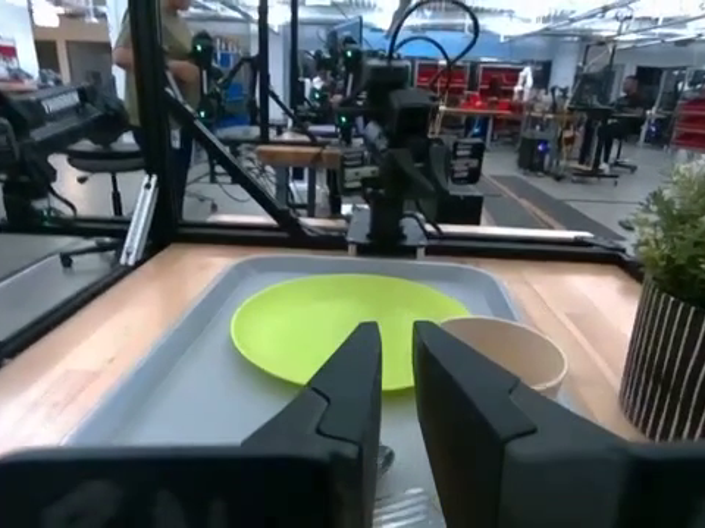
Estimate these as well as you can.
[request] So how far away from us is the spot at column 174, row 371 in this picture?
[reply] About 16.4 inches
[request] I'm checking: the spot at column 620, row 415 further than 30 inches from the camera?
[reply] No
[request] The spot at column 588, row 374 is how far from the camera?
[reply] About 17.3 inches
